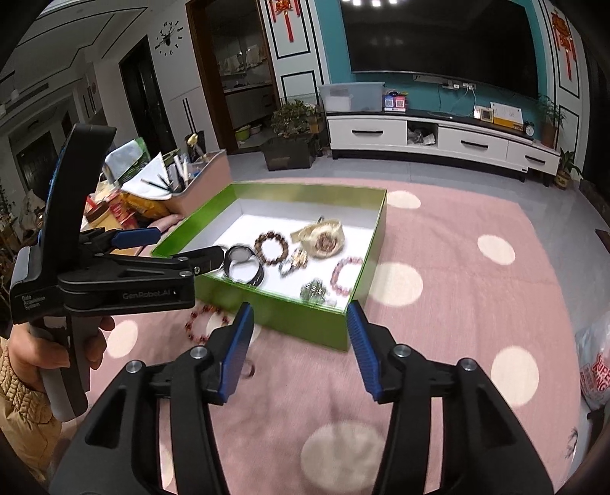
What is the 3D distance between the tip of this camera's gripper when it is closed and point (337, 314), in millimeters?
49

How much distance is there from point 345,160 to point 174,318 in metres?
1.781

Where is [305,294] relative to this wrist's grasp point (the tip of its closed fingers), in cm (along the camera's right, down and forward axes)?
(0.3, 1.9, 14.3)

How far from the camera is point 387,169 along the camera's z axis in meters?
1.541

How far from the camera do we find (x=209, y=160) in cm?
52.8

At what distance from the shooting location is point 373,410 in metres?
0.163

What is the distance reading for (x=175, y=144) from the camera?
2722 mm

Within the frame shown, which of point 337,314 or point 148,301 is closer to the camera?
point 148,301

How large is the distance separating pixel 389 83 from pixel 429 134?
54.3 centimetres

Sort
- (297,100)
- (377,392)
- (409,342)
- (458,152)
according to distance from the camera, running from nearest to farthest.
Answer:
(377,392) < (409,342) < (458,152) < (297,100)

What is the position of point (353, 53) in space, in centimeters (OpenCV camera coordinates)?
(41.1, -154.3, 135.3)

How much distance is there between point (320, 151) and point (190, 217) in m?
1.761

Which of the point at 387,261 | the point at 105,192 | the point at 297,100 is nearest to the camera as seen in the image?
the point at 387,261

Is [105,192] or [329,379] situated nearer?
[329,379]

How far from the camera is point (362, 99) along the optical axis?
4.716 feet

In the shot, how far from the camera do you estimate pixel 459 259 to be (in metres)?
0.272

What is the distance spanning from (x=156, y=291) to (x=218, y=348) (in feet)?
0.175

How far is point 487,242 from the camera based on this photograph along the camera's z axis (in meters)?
0.284

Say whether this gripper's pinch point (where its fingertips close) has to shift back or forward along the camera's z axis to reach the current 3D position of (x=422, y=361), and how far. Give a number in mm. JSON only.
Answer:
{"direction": "back", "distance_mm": 61}

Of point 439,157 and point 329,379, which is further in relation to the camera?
point 439,157

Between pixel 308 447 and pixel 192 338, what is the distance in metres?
0.184

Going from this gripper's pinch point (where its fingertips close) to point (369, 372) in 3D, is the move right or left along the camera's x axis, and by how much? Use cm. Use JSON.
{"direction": "right", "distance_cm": 2.4}

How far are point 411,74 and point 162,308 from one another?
6.900ft

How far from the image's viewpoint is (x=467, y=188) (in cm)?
121.8

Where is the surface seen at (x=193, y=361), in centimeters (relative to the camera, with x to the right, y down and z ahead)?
(-3.8, 4.0, 6.9)

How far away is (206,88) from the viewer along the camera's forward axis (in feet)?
6.665

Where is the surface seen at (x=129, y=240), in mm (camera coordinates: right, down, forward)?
(-170, -7, 185)
